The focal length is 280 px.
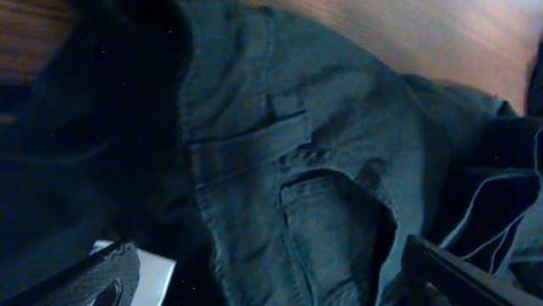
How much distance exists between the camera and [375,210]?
0.157 meters

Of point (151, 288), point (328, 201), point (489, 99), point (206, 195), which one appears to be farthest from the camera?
point (489, 99)

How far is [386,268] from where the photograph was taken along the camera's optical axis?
0.158 metres

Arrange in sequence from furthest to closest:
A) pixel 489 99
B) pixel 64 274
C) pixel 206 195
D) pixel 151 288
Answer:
pixel 489 99 > pixel 151 288 > pixel 206 195 > pixel 64 274

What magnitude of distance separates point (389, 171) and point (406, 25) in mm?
158

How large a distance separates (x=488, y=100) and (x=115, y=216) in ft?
1.491

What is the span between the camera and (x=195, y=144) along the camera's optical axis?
0.282ft

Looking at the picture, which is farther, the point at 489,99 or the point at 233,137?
the point at 489,99

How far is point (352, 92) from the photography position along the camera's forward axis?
0.151m

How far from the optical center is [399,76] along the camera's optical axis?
18.2 centimetres

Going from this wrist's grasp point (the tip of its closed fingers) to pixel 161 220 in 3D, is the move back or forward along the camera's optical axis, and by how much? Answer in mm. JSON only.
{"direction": "forward", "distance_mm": 26}

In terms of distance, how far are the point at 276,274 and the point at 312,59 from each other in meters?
0.100

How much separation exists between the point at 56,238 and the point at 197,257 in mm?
54

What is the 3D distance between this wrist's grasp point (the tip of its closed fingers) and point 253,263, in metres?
0.013

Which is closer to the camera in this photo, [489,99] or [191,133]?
[191,133]

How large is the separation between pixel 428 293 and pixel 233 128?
80mm

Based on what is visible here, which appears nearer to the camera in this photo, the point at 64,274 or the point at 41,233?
the point at 64,274

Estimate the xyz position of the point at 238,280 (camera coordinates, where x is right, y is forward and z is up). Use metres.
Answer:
(-0.012, 0.101, -0.046)

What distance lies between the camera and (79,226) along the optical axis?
0.103 meters

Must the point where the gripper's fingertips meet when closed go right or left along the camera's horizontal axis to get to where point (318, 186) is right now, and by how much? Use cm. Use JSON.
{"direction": "right", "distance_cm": 2.6}

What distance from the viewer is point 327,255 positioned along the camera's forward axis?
151 mm

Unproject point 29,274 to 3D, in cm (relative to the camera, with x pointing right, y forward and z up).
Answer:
(-8.4, 9.5, -4.2)

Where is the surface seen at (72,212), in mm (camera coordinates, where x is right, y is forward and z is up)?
(-74, 101, -22)

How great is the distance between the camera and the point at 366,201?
0.155 meters

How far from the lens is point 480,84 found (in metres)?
0.355

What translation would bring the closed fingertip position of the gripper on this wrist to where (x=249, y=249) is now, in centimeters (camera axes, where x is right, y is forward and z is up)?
(-0.8, 0.7, -0.2)

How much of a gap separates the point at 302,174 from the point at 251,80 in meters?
0.060
